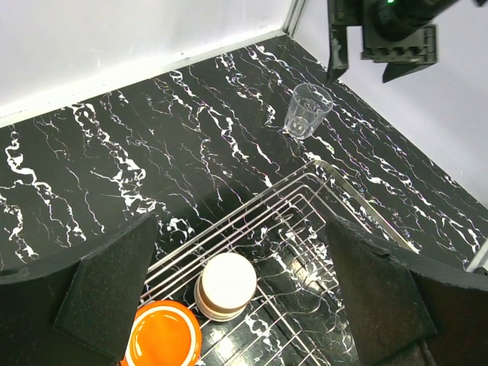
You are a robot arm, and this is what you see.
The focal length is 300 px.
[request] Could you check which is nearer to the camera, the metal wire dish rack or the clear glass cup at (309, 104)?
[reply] metal wire dish rack
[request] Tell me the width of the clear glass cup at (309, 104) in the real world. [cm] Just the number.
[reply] 7.3
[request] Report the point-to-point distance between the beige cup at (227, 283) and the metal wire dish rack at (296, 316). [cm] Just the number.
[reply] 17.0
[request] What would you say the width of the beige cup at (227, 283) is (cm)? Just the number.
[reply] 6.2
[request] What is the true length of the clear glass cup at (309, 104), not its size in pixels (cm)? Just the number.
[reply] 11.5
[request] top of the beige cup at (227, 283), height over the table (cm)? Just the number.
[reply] 11.5
